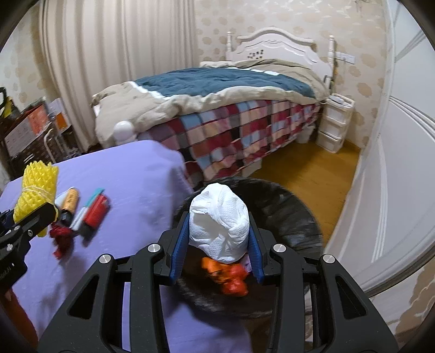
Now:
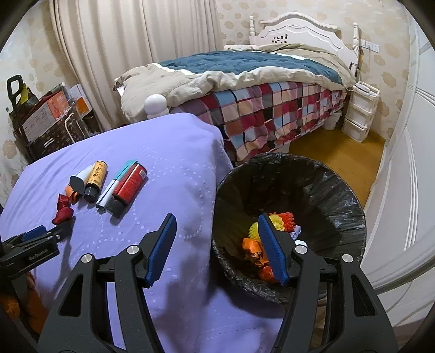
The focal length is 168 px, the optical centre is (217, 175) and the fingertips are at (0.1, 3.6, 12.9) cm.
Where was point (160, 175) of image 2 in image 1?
[122, 204]
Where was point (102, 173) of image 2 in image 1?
[75, 200]
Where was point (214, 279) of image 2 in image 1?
[175, 295]
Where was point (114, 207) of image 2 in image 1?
[84, 231]
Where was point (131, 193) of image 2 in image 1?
[97, 220]
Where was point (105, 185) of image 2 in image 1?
[78, 211]
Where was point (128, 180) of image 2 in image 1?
[95, 208]
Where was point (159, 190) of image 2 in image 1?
[120, 218]
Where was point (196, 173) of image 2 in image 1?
[152, 202]
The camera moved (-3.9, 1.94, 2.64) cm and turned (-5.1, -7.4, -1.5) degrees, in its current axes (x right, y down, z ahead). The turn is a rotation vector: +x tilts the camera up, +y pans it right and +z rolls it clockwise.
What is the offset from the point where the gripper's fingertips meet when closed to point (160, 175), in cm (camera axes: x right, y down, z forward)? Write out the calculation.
Match in image 1: (122, 204)
Lens distortion: too large to triangulate
Estimated depth ≈ 20.6 cm
Right of the camera ≈ -7.3 cm
Down from the camera ≈ 0.0 cm
From the fingertips = (right, down, depth) - fingertips = (-7.3, 0.0, 20.6) - (0.1, 3.6, 12.9) = (-7.4, -3.6, 7.7) cm
Between the fingers? no
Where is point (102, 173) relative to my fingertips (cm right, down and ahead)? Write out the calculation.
Match in image 1: (75, 200)
Lens distortion: too large to triangulate
Estimated depth ≈ 21.2 cm
Right of the camera ≈ -17.6 cm
Down from the camera ≈ -0.3 cm
From the fingertips = (right, down, depth) - fingertips = (-17.6, -0.3, 21.2) - (0.1, 3.6, 12.9) = (-17.7, -3.9, 8.3) cm
Between the fingers? no
